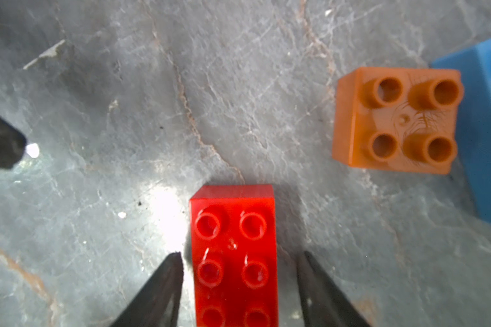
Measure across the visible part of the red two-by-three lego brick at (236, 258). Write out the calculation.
Real span ≈ 3.1 cm
Opposite edges: (192, 261), (277, 257)
Apparent span = sqrt((277 - 192)^2 + (261 - 257)^2) = 85 px
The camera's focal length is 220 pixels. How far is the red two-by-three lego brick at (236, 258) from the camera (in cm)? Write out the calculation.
Depth = focal length * real span / apparent span = 220 * 3.1 / 85 = 8.0 cm
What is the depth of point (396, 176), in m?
0.09
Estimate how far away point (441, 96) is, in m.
0.07
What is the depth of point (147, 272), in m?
0.10
